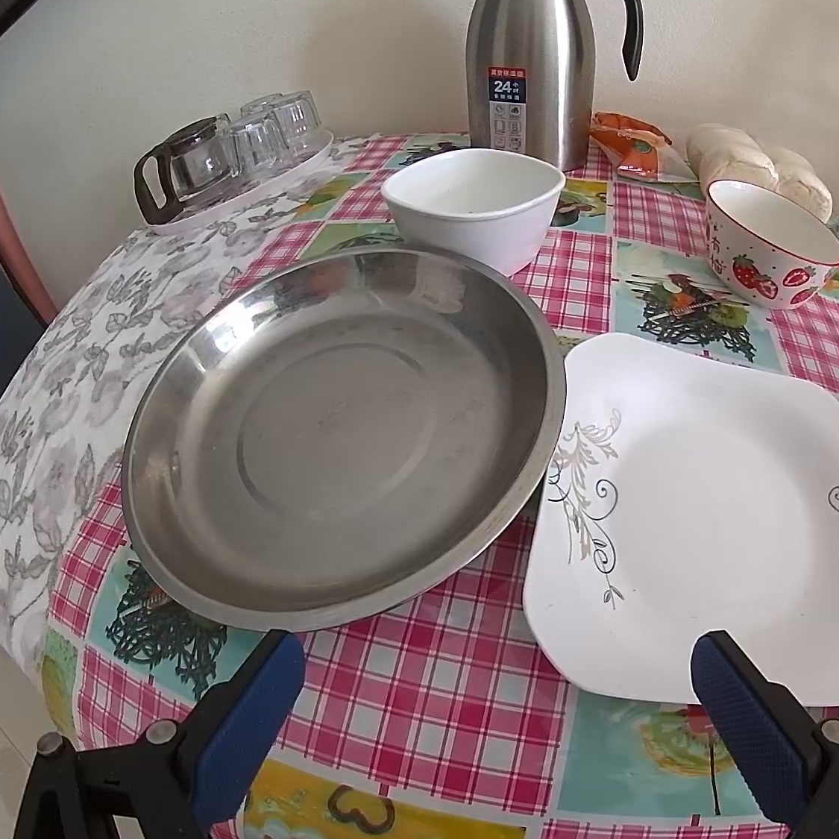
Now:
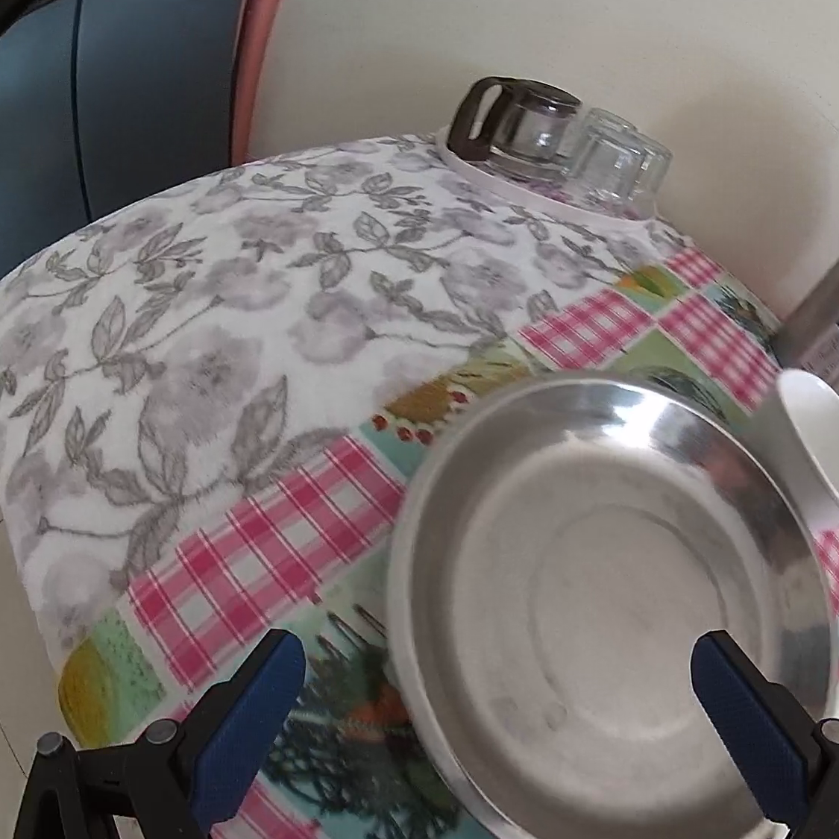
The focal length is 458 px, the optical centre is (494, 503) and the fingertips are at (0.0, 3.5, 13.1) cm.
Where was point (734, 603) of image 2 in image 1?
[403, 342]
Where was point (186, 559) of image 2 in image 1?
[65, 570]
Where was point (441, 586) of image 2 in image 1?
[169, 501]
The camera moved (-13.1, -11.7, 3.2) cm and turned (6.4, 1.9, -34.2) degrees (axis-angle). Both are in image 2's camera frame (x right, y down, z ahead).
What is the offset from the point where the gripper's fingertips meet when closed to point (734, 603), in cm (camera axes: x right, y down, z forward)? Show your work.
Same point in image 1: (403, 342)
Lens distortion: too large to triangulate
Depth by eye ≈ 22.1 cm
Right of the camera ≈ 13.1 cm
Down from the camera ≈ 5.5 cm
Offset = (right, down, depth) - fingertips = (13.1, 5.5, 22.1) - (0.0, 3.5, 13.1) = (13.1, 2.0, 9.0) cm
Would closing now pinch that exact spot? no
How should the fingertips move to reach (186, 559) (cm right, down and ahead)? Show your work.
Same point in image 1: (65, 570)
Lens distortion: too large to triangulate
Depth by eye ≈ 14.4 cm
Right of the camera ≈ -11.7 cm
Down from the camera ≈ 2.1 cm
Offset = (right, down, depth) - fingertips = (-11.7, 2.1, 14.4) - (0.0, 3.5, 13.1) = (-11.7, -1.4, 1.3) cm
Would closing now pinch that exact spot? no
